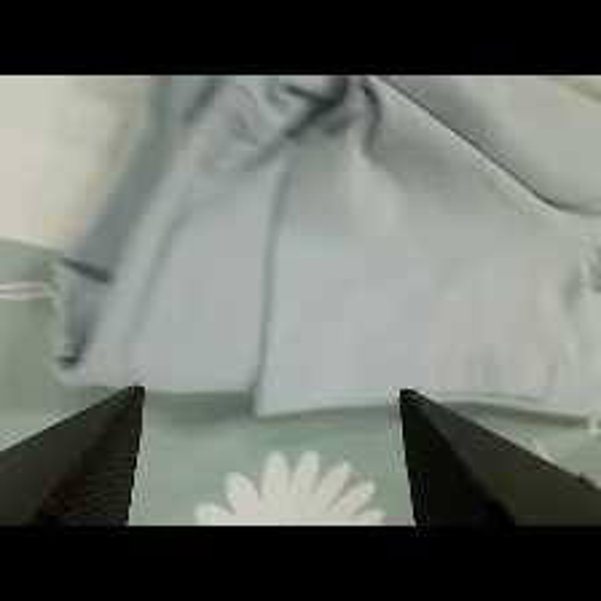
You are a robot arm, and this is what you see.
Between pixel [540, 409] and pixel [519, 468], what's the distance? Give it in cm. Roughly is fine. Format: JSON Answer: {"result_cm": 33}
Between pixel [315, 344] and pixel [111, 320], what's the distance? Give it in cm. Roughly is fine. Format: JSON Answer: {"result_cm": 10}
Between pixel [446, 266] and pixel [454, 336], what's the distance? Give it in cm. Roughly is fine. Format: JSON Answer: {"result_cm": 4}
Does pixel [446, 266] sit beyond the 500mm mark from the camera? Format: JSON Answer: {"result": false}
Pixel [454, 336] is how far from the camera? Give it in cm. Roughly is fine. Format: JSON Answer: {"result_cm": 35}
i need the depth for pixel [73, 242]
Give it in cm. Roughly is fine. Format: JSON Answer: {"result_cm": 26}
